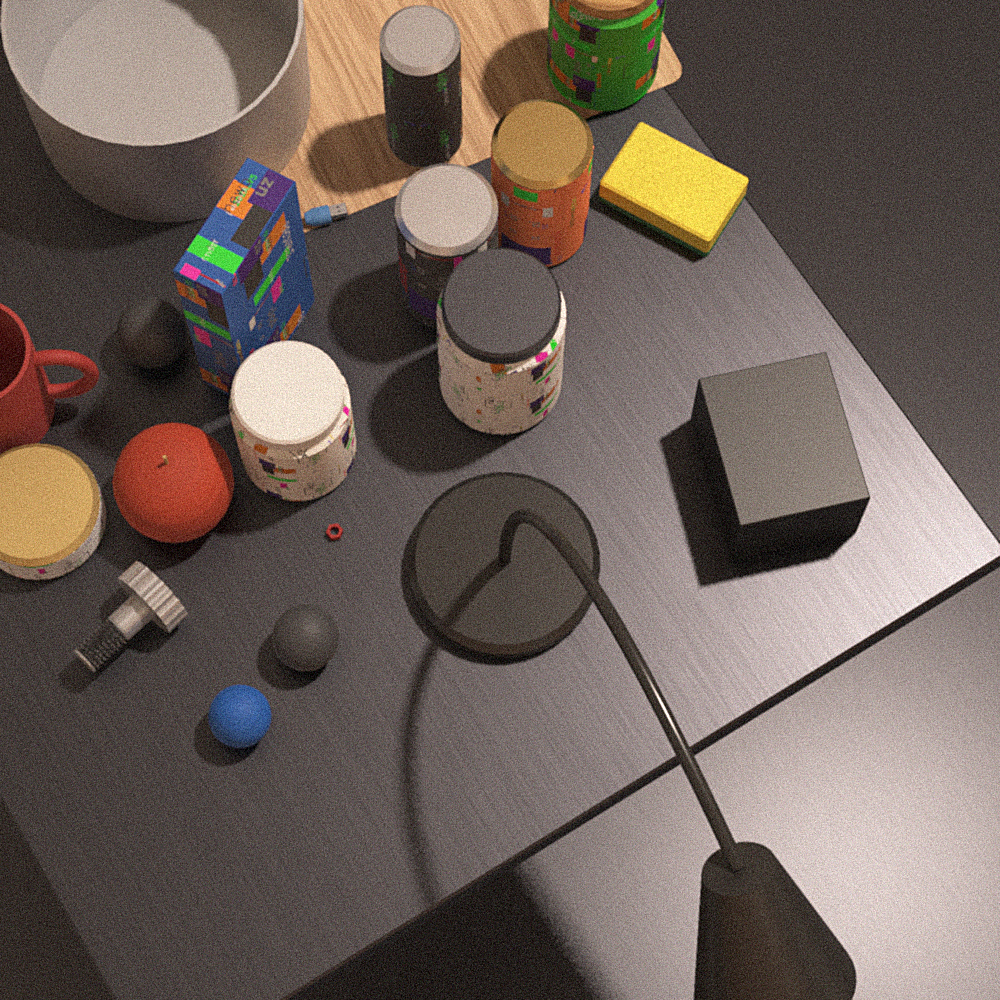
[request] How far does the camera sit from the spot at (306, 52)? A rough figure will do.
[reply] Close to 166 cm.
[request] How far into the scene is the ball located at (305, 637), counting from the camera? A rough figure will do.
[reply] I'd estimate 154 cm.
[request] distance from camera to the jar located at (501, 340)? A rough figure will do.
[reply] 152 cm, roughly.
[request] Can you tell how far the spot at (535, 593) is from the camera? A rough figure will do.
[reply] I'd estimate 158 cm.
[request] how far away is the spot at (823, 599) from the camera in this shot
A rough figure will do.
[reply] It's roughly 160 cm from the lens.
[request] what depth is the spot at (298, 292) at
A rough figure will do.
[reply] 162 cm, roughly.
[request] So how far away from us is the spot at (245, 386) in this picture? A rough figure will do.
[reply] It's 154 cm away.
